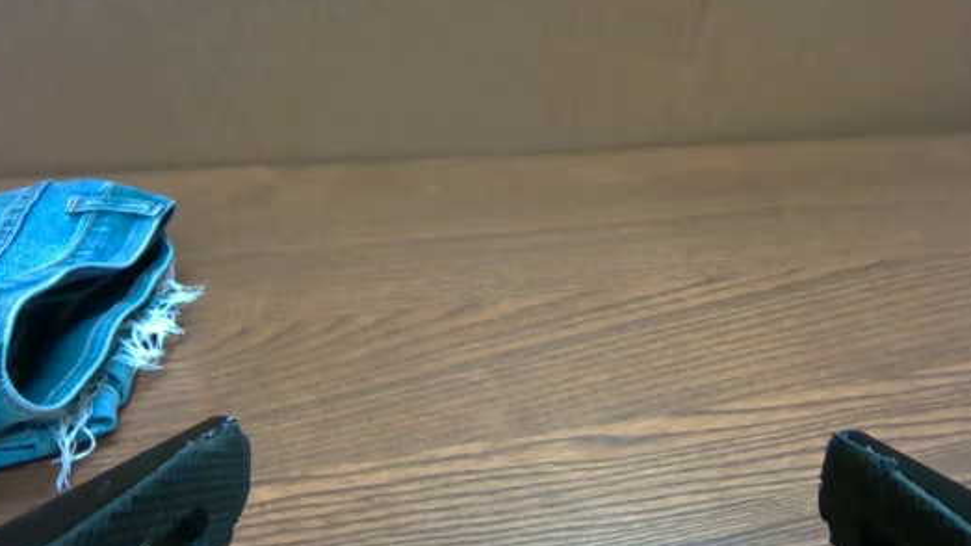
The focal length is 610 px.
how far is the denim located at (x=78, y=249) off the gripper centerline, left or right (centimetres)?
left by 25.7 cm
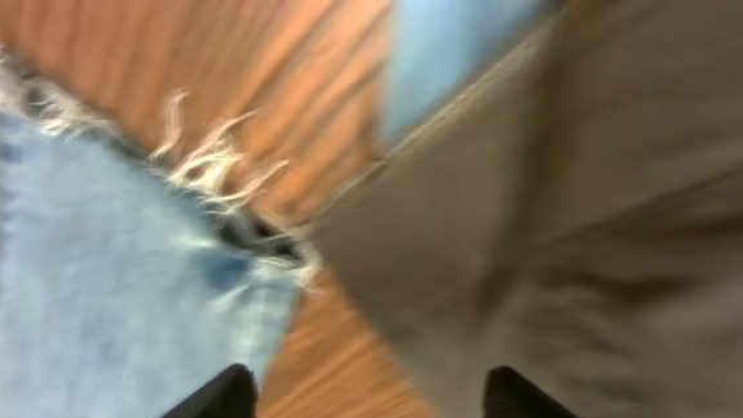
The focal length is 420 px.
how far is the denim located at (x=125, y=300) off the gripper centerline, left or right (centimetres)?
left by 10.3 cm
